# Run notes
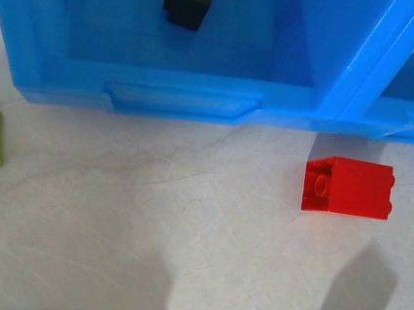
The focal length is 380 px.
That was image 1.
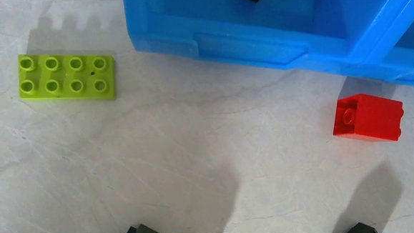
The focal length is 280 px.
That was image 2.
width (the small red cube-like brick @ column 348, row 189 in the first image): 32mm
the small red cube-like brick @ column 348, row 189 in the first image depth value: 215mm
